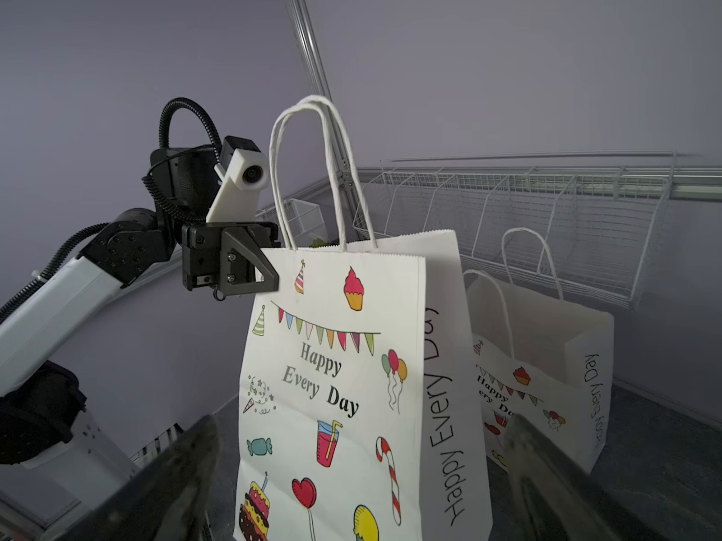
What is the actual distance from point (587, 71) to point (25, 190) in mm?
947

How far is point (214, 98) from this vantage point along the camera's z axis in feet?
2.29

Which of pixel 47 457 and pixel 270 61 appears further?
pixel 270 61

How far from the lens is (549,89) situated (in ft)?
1.49

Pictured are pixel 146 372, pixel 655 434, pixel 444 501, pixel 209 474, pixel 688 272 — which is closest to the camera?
pixel 209 474

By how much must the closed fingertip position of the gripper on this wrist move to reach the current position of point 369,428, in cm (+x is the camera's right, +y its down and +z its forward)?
(0.6, 4.4, 9.6)

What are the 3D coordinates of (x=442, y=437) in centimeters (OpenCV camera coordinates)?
(4.7, 9.1, 18.0)

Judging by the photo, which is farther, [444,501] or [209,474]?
[444,501]

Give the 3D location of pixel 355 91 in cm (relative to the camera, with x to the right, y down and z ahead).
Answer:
(-1.4, -42.7, 76.6)

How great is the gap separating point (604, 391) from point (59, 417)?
0.71 metres

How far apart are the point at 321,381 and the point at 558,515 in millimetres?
174

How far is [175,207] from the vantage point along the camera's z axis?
31.7cm

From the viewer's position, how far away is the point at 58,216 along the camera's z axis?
23.00 inches

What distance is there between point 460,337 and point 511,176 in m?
0.47

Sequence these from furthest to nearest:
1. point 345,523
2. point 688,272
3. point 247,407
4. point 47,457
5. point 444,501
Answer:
1. point 688,272
2. point 47,457
3. point 247,407
4. point 345,523
5. point 444,501

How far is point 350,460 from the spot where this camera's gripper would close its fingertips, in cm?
13.3

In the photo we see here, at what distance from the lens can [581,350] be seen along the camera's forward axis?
1.272 feet

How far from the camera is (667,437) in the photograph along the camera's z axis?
509 millimetres

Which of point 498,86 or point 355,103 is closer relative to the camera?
point 498,86

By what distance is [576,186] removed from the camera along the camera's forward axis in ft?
1.57

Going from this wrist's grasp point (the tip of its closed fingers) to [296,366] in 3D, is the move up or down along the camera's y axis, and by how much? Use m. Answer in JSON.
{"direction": "down", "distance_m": 0.025}

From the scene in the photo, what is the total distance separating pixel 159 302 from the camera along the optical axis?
28.15 inches

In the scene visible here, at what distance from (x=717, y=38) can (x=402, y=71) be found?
1.507 ft

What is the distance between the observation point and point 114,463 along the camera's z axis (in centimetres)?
43.6

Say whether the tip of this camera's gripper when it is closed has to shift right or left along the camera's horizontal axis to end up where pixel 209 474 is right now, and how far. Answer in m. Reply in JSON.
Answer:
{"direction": "left", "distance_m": 0.047}

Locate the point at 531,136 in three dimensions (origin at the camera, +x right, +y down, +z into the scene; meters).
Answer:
(0.285, -0.210, 0.505)

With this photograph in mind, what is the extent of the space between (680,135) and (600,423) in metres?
0.38
